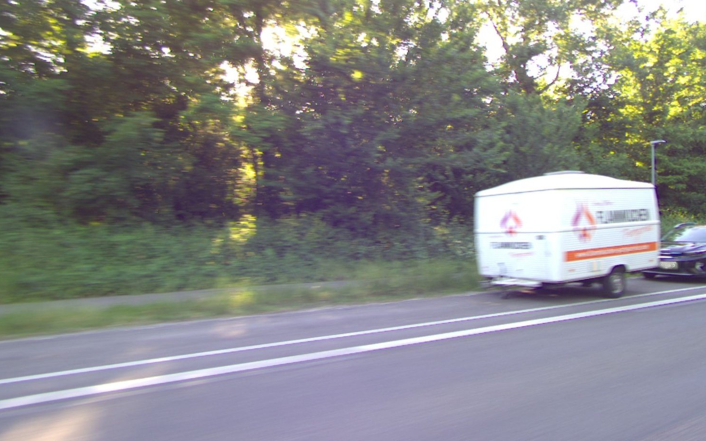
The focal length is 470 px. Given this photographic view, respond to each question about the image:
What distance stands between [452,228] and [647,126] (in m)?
21.5

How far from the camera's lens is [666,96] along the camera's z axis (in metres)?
32.1

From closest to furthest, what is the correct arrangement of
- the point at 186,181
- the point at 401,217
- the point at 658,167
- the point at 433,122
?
the point at 433,122 → the point at 401,217 → the point at 186,181 → the point at 658,167

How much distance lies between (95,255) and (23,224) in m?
2.22

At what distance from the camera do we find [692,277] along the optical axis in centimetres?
1176

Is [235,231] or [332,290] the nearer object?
[332,290]

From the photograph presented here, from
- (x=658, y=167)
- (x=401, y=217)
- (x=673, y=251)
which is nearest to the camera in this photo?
(x=673, y=251)

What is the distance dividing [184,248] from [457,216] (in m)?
12.3

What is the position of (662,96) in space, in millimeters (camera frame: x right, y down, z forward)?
(20968, -8086, 32084)

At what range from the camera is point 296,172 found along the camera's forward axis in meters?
15.3

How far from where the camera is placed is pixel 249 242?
13.1 meters

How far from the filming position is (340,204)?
15148 millimetres

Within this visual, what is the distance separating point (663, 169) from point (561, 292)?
94.0 feet

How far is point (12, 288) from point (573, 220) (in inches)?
437

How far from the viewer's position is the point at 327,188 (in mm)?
14400

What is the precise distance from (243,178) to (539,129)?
12.9m

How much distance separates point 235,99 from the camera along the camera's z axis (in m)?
16.8

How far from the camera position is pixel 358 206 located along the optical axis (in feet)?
50.0

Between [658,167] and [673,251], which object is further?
[658,167]

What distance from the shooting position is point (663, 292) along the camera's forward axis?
9.96 meters

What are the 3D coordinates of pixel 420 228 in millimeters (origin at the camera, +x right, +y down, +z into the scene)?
(2441, 279, 17121)

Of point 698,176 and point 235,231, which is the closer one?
point 235,231

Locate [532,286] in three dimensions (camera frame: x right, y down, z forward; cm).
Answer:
(409, 145, 1087)
